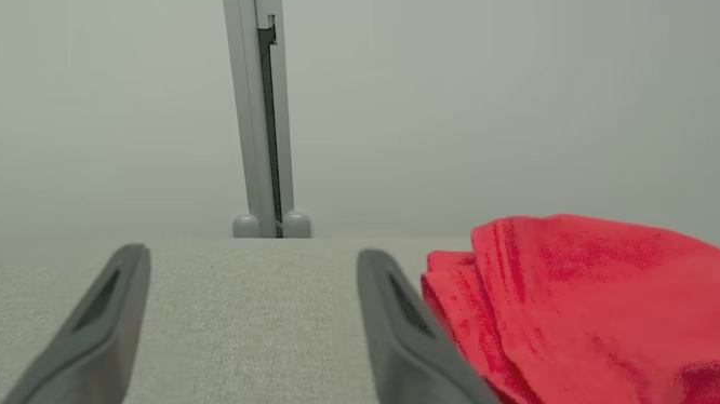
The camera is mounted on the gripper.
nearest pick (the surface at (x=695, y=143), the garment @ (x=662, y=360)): The garment @ (x=662, y=360)
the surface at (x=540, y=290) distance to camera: 26 cm
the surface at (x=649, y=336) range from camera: 21 cm
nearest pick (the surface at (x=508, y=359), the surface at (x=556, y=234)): The surface at (x=508, y=359)
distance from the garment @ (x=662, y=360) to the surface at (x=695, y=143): 60 cm
